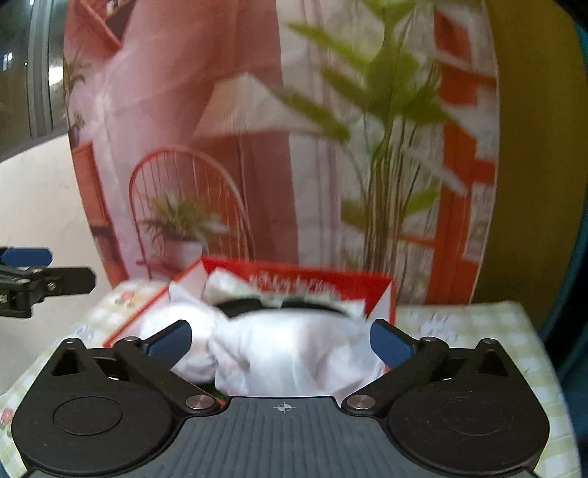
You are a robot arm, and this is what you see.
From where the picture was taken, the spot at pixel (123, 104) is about sixty-three centimetres away.
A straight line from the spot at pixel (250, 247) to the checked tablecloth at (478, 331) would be fifty-seven centimetres long.
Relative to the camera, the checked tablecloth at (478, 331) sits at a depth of forty-two centimetres.
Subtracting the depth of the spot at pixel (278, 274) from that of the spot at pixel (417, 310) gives eight centimetres.
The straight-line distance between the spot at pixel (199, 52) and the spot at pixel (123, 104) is thirty-two centimetres.
